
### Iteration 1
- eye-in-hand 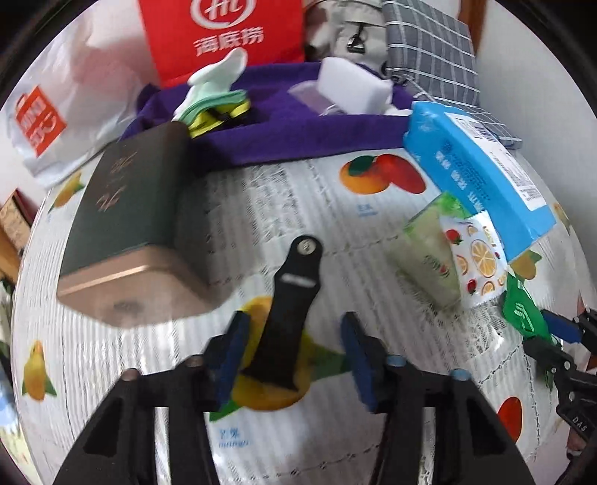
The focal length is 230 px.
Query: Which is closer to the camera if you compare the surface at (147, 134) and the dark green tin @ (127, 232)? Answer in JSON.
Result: {"answer": "dark green tin @ (127, 232)"}
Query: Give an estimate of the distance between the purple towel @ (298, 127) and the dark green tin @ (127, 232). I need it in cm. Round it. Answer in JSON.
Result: {"answer_cm": 14}
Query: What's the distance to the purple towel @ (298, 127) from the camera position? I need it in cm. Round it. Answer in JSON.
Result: {"answer_cm": 16}

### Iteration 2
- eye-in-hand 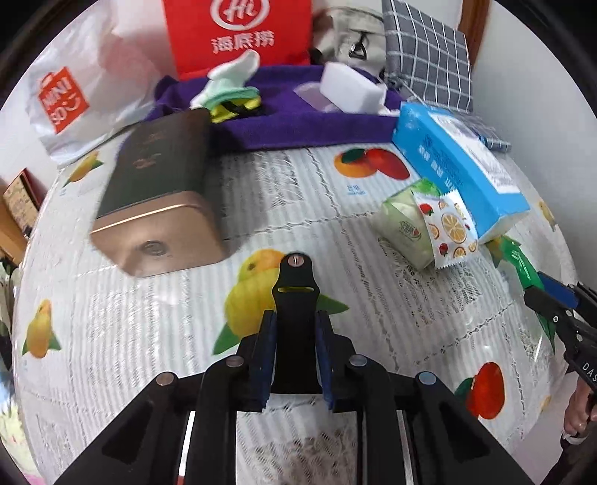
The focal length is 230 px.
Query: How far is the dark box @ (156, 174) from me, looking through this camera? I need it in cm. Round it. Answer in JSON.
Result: {"answer_cm": 11}
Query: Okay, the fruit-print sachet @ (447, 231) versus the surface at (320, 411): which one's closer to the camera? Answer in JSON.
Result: {"answer": "surface at (320, 411)"}

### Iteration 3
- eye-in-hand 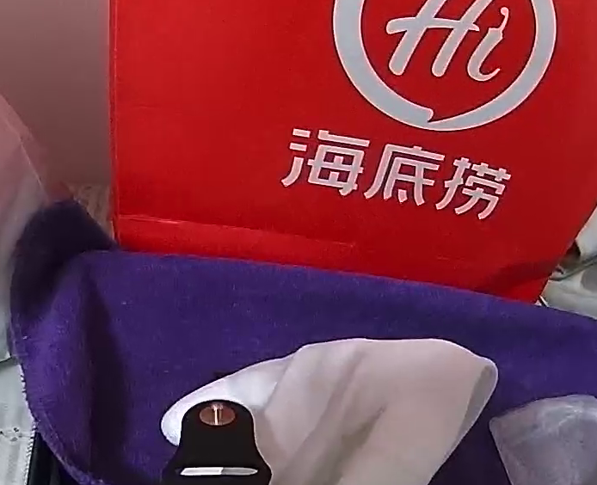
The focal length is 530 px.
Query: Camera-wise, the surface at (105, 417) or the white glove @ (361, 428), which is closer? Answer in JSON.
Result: {"answer": "white glove @ (361, 428)"}
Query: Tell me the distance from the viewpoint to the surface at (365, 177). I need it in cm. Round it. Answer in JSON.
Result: {"answer_cm": 21}
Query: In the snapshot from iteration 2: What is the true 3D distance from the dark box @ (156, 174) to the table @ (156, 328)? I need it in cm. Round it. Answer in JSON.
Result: {"answer_cm": 10}
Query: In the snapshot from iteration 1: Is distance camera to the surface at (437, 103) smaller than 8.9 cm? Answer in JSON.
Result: {"answer": false}
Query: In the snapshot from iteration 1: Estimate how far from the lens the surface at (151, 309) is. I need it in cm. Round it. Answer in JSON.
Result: {"answer_cm": 10}
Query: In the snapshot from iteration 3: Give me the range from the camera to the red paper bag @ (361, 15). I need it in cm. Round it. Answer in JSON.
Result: {"answer_cm": 17}
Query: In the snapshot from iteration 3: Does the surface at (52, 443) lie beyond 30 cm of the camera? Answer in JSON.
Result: {"answer": false}
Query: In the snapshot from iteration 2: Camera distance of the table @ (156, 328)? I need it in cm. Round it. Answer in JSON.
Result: {"answer_cm": 13}
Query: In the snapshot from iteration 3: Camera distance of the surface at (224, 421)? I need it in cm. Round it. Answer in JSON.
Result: {"answer_cm": 13}
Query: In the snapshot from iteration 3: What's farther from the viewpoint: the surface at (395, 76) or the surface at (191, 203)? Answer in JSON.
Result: {"answer": "surface at (191, 203)"}
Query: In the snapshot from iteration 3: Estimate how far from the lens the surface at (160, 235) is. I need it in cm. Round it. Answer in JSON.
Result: {"answer_cm": 22}
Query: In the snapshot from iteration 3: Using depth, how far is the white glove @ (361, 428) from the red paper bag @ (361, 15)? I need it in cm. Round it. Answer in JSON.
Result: {"answer_cm": 13}
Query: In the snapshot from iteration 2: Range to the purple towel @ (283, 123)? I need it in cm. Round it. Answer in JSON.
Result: {"answer_cm": 19}
